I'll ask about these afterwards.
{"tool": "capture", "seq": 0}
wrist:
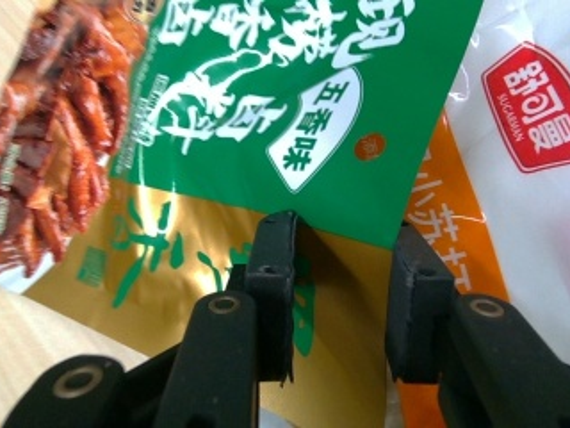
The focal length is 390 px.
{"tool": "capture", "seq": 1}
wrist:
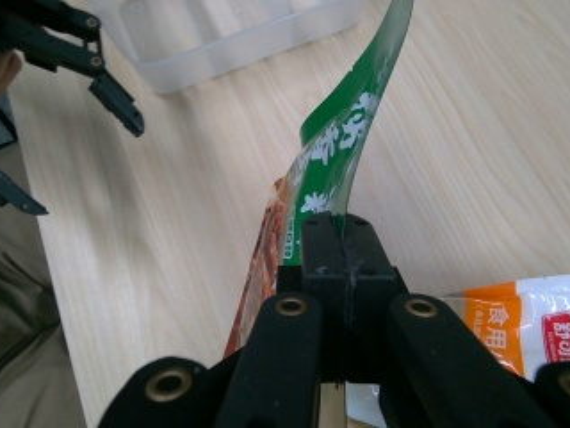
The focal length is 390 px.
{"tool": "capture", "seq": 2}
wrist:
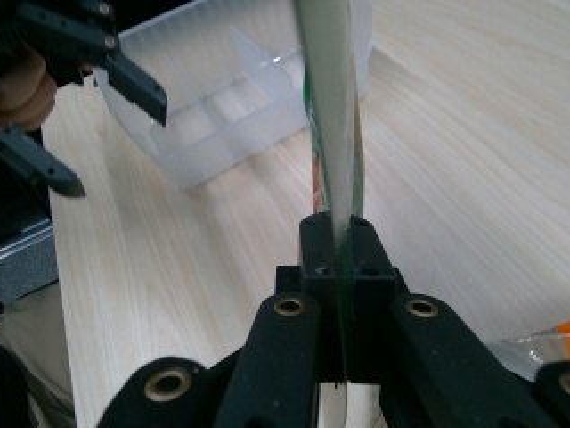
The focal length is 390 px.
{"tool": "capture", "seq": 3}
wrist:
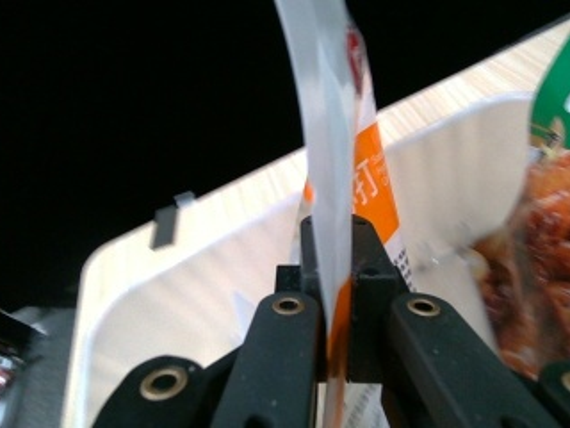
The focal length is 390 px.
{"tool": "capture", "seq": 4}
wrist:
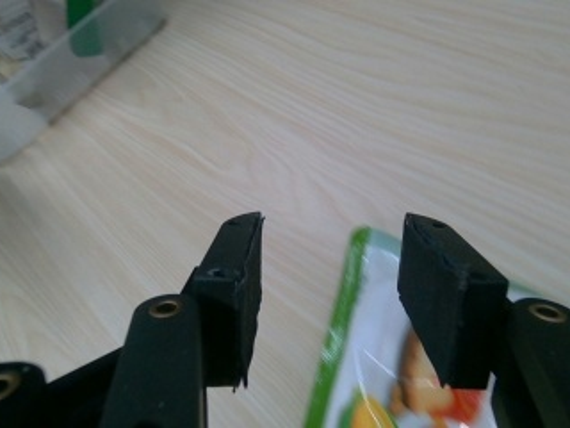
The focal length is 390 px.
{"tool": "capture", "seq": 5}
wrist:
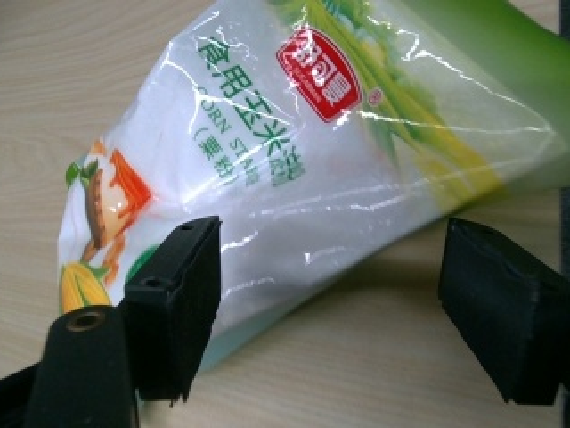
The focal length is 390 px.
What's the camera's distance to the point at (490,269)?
7.7 centimetres.
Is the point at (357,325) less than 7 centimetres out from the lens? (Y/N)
N.
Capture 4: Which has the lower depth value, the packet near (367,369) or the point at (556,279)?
The packet near (367,369).
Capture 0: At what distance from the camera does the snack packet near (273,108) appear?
13.0 centimetres.
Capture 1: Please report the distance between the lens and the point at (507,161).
33.3 centimetres.
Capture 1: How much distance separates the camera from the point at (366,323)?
7.9 centimetres.
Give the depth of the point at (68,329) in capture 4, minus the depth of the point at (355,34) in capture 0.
12.1 centimetres.
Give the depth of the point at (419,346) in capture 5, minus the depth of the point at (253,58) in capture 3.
-62.8 centimetres.
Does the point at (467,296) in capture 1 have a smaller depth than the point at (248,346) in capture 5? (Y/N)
N.
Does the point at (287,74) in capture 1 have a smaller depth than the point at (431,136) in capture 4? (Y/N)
N.
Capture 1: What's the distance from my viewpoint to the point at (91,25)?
23.1 centimetres.
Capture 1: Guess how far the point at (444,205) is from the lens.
31.9 centimetres.
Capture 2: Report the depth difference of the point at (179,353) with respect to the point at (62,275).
-5.9 centimetres.
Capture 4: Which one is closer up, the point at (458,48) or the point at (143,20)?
The point at (458,48).
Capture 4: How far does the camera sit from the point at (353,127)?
26.3 centimetres.
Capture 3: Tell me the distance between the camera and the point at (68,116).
75.9 centimetres.
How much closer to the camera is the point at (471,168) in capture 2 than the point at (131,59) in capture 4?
5.4 centimetres.
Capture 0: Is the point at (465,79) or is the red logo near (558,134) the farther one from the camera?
The point at (465,79).
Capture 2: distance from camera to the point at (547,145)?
31.3 centimetres.
